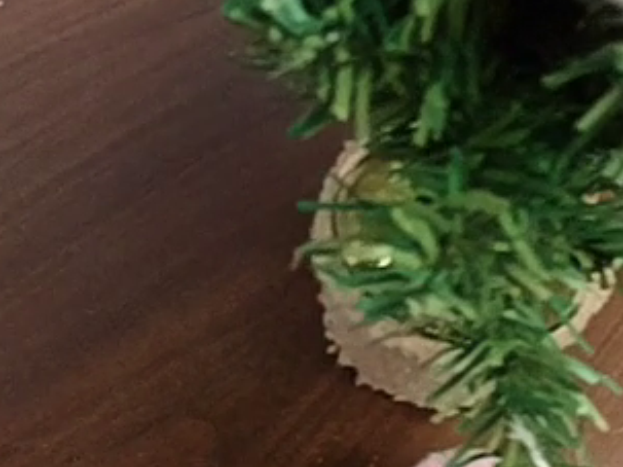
From the camera's point of view, is the point at <249, 321> or the point at <116, 151> farther away? Use a full sentence.

From the camera's viewpoint, the farther of the point at <116, 151> and the point at <249, 321> is the point at <116, 151>.

From the camera's point of view, is the point at <260, 196> or the point at <124, 398> farther away? Use a full sentence.

From the camera's viewpoint, the farther of the point at <124, 398> and the point at <260, 196> is the point at <260, 196>.

What's the 3D distance the point at <124, 398> to the point at <157, 286>? Use a full sentence.

The distance of the point at <124, 398> from the point at <157, 286> is about 2.0 inches.

depth of the point at <136, 167>
Use a full sentence.

In camera coordinates, the point at <136, 167> has a depth of 12.9 inches.

Where along the depth axis is the point at <157, 286>, counting from the camera? Use a full sentence.

The image puts the point at <157, 286> at a depth of 11.5 inches.

